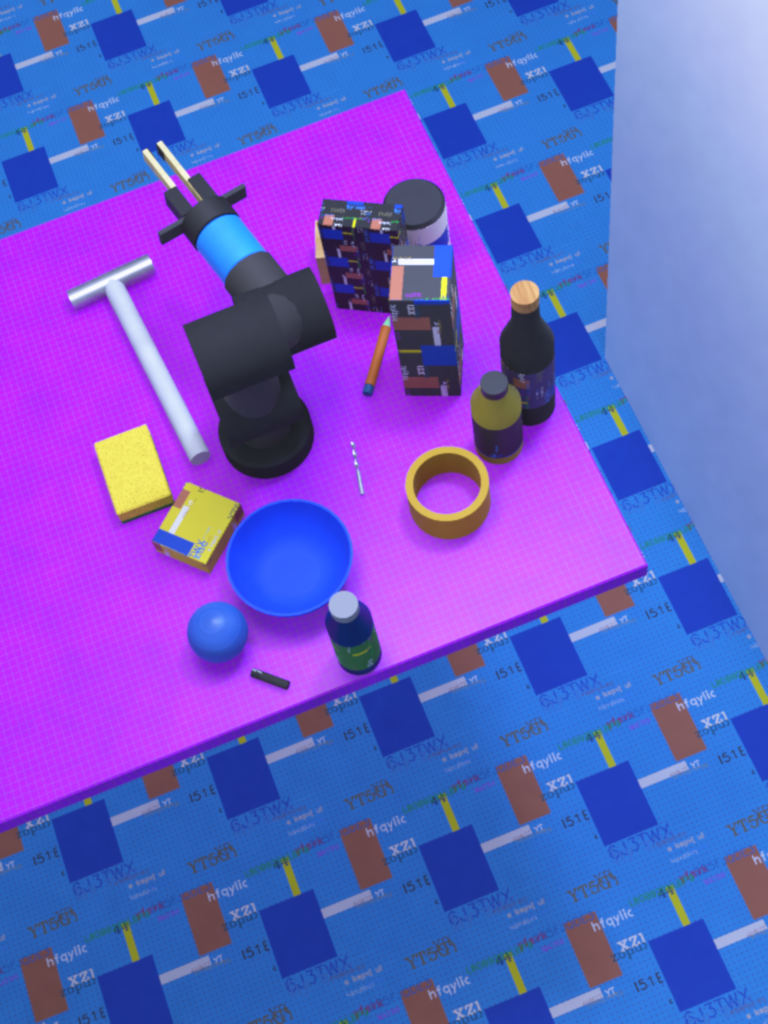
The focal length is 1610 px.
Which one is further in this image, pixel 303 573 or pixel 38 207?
pixel 38 207

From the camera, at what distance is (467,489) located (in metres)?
1.83

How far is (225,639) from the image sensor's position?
67.75 inches

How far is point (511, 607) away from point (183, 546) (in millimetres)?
373

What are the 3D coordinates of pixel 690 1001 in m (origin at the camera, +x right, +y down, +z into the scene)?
(0.461, 0.736, 2.421)

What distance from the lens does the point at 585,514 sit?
71.04 inches

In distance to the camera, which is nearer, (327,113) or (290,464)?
(290,464)

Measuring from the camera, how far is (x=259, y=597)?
1784mm

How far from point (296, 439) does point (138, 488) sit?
0.622 ft

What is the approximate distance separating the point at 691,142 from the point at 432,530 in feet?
2.13

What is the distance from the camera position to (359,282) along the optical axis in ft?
6.23

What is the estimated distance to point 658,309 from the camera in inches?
97.62

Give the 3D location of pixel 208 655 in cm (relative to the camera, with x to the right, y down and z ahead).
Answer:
(-18.8, 15.4, 172.9)

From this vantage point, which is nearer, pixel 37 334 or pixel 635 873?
pixel 37 334

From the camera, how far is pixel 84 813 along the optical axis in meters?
2.65

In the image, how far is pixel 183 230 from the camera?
1786 millimetres

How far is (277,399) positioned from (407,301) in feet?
0.59
